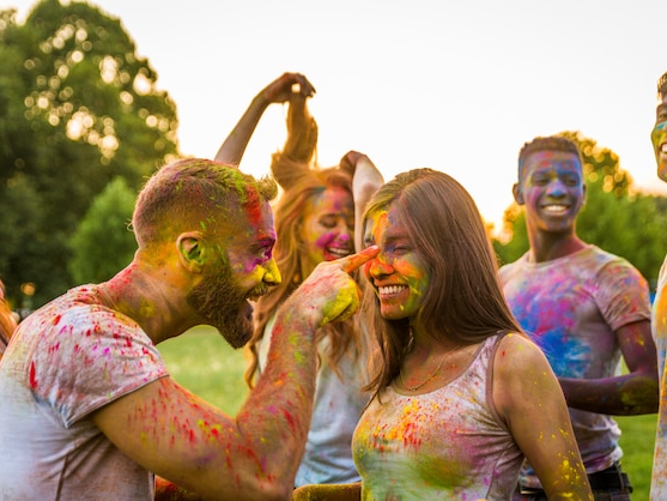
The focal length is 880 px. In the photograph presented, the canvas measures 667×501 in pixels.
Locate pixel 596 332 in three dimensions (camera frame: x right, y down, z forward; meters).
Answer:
(1.27, 0.40, 4.25)

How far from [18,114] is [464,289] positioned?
34752mm

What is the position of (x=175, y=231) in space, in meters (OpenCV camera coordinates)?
(-0.45, -0.05, 2.54)

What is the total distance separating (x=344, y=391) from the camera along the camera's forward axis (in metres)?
4.00

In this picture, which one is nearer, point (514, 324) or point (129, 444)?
point (129, 444)

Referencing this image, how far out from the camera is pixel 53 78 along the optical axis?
38157 millimetres

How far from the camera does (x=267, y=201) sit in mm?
2678

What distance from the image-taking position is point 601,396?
3875 mm

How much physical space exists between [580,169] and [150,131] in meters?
36.1

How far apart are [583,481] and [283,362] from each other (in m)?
0.91

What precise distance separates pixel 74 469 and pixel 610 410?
2.49 m

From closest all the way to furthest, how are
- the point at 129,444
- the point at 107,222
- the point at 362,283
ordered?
the point at 129,444 → the point at 362,283 → the point at 107,222

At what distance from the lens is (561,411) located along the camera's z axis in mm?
2494

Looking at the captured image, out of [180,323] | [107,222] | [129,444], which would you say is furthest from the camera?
[107,222]

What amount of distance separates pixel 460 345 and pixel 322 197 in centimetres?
178

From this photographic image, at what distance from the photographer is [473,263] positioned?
284 centimetres

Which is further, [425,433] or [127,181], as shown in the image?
[127,181]

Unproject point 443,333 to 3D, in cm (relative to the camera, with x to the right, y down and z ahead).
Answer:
(36, 27, 285)

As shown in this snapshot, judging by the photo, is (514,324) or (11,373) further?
(514,324)

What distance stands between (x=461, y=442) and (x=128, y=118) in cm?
3659

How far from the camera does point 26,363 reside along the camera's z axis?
7.51 ft

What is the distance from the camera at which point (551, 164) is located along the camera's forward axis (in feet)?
16.0

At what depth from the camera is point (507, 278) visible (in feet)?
16.1
